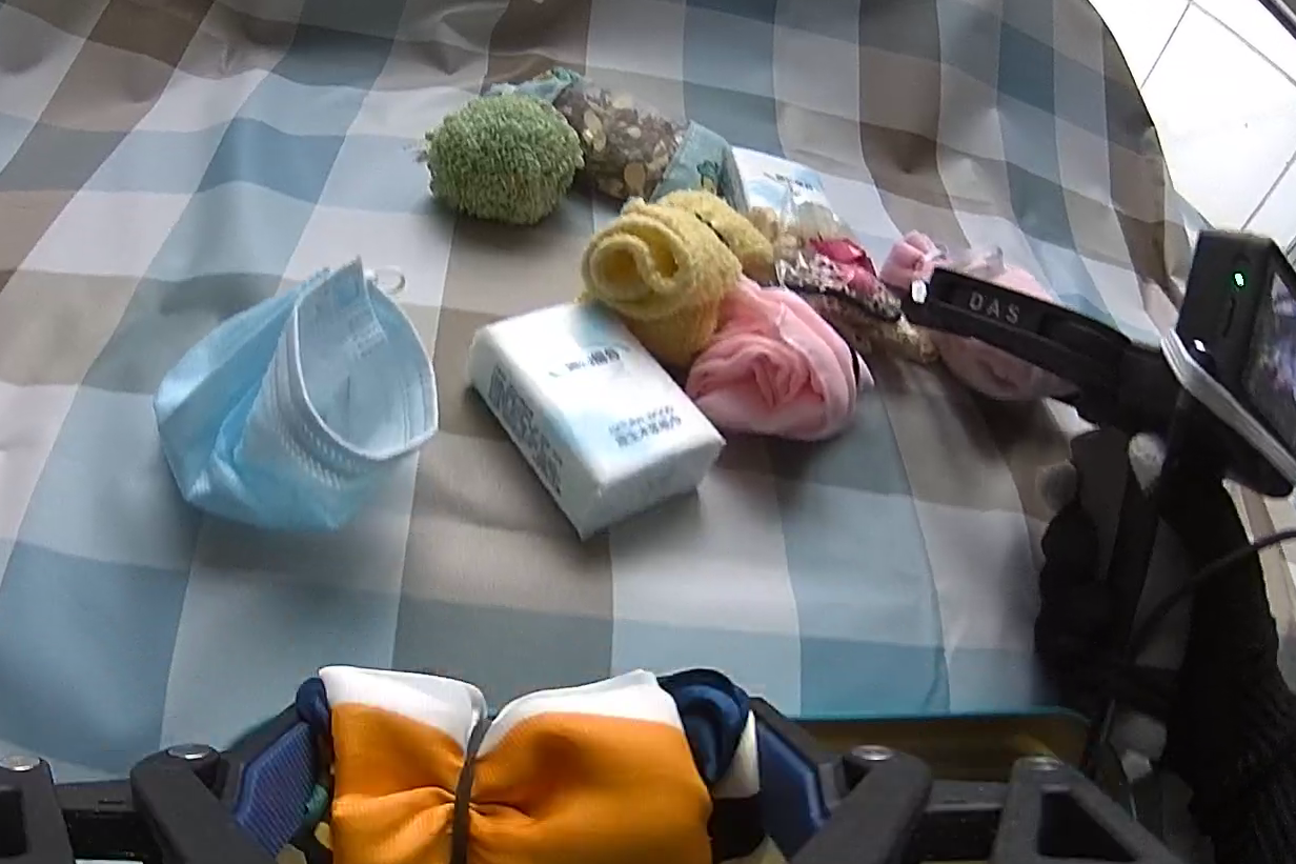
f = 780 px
Comparing the yellow cloth at <655, 266> and the blue face mask at <287, 414>, the physically smaller object is the yellow cloth.
In camera directions, the blue face mask at <287, 414> must be moved to the yellow cloth at <655, 266> by 0.10 m right, 0.06 m up and 0.06 m forward.
The tissue pack at <585, 404>, when compared with the blue face mask at <287, 414> in the photo, sits on the right.
In image terms, the vertical direction the tissue pack at <585, 404> must move to reach the yellow cloth at <655, 266> is up.
